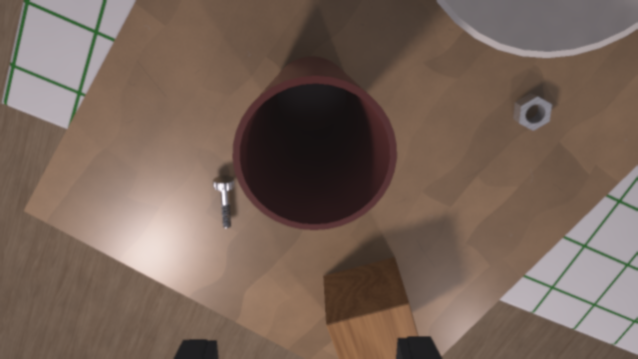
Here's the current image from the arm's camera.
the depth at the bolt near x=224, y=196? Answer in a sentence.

Relative to the camera, the bolt near x=224, y=196 sits at a depth of 32.4 centimetres.

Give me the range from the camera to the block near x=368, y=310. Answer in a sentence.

In camera coordinates, the block near x=368, y=310 has a depth of 31.3 centimetres.

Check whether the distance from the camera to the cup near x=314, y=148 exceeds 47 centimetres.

No

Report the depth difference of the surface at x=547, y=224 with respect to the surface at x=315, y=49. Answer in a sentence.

The camera's distance to the surface at x=547, y=224 is greater than its distance to the surface at x=315, y=49 by 5.3 centimetres.

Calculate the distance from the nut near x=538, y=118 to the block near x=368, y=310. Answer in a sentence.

The segment joining the nut near x=538, y=118 and the block near x=368, y=310 has a length of 16.5 centimetres.

